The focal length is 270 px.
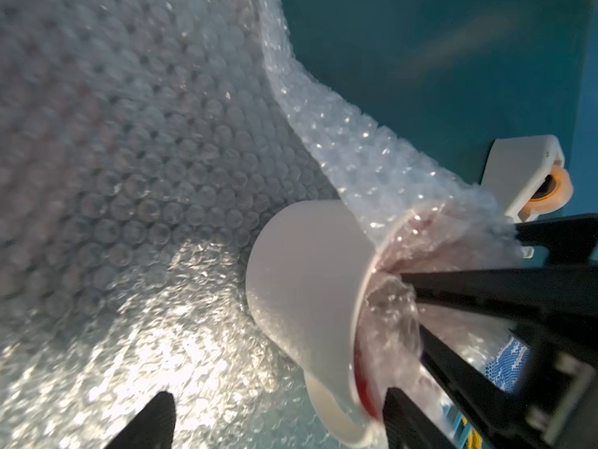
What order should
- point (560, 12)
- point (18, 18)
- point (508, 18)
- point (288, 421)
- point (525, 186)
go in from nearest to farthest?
1. point (18, 18)
2. point (288, 421)
3. point (525, 186)
4. point (508, 18)
5. point (560, 12)

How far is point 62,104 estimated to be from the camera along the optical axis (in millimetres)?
96

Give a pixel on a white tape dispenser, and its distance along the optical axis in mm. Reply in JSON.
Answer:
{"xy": [518, 178], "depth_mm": 273}

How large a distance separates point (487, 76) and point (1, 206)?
1.208 ft

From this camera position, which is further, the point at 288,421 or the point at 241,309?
the point at 288,421

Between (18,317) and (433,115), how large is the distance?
284 mm

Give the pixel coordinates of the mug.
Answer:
[303, 288]

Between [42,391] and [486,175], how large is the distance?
1.195ft

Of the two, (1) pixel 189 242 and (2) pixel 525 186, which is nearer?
(1) pixel 189 242

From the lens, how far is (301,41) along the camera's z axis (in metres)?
0.153

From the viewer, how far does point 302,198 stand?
0.165 metres

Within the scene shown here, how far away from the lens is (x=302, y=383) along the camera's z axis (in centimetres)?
17.9

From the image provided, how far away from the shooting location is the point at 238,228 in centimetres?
14.3

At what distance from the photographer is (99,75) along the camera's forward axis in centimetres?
10.1

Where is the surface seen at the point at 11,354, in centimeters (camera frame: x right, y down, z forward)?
(-10.8, 4.6, 9.4)

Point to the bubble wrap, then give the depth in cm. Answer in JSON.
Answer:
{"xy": [96, 194], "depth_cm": 10.5}

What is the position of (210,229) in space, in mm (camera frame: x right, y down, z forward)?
(-45, 2, 134)

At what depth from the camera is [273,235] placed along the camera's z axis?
0.443 ft

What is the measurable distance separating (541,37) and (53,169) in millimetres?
488

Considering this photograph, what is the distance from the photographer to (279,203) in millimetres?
155
